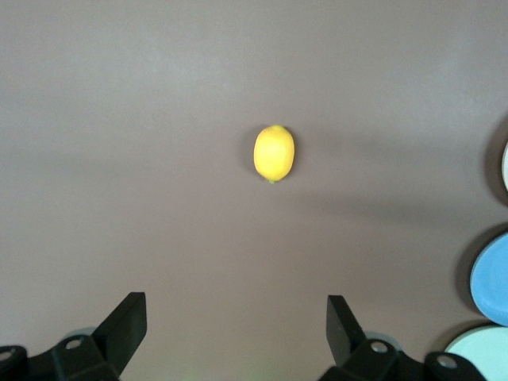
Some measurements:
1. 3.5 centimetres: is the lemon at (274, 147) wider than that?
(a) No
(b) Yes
b
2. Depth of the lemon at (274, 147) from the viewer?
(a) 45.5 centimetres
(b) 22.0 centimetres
a
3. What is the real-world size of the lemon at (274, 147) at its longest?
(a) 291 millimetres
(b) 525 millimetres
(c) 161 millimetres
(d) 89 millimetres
d
